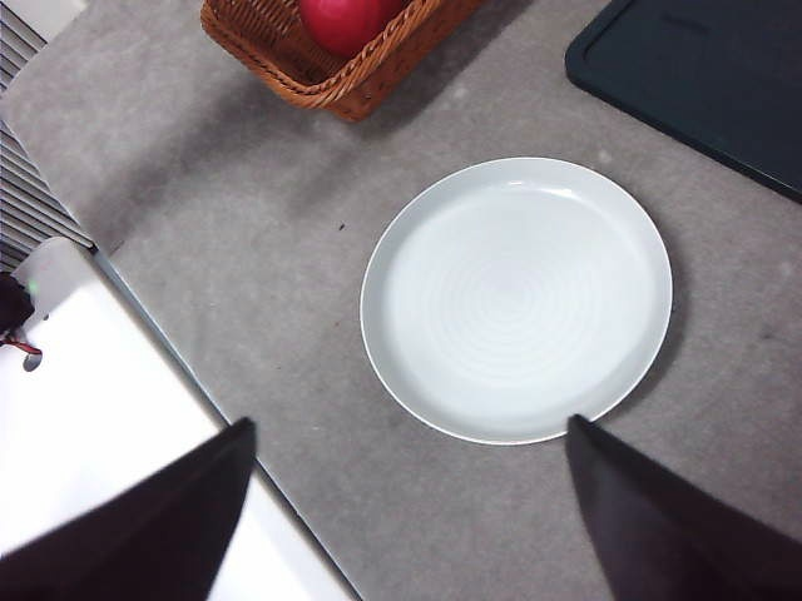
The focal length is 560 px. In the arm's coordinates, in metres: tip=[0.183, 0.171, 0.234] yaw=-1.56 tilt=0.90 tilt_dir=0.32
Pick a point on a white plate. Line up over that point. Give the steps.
White plate: pixel (516, 303)
Going straight down, the gripper lands at: (549, 526)
Error right in the picture ~ -0.006 m
Error up in the picture ~ 0.126 m
Picture right, in the arm's axes = (cos(yaw), sin(yaw)) = (cos(-1.56), sin(-1.56)) = (0.011, -1.000)
Picture up, in the arm's axes = (-sin(yaw), cos(yaw)) = (1.000, 0.011)
Move = error right * picture right + error up * picture up = -0.006 * (0.011, -1.000) + 0.126 * (1.000, 0.011) = (0.126, 0.007) m
New position = tip + move = (0.183, 0.171) + (0.126, 0.007) = (0.309, 0.178) m
Length of the move = sqrt(0.126**2 + 0.007**2) = 0.126 m
Already lined up (within 0.02 m)? 0.126 >= 0.02, so no
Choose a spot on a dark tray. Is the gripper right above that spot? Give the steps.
Dark tray: pixel (706, 69)
Going straight down, the gripper lands at: (549, 526)
Error right in the picture ~ 0.128 m
Error up in the picture ~ 0.270 m
Picture right, in the arm's axes = (cos(yaw), sin(yaw)) = (cos(-1.56), sin(-1.56)) = (0.011, -1.000)
Picture up, in the arm's axes = (-sin(yaw), cos(yaw)) = (1.000, 0.011)
Move = error right * picture right + error up * picture up = 0.128 * (0.011, -1.000) + 0.270 * (1.000, 0.011) = (0.271, -0.125) m
New position = tip + move = (0.183, 0.171) + (0.271, -0.125) = (0.454, 0.046) m
Length of the move = sqrt(0.271**2 + (-0.125)**2) = 0.298 m
Lined up (within 0.02 m)? 0.298 >= 0.02, so no
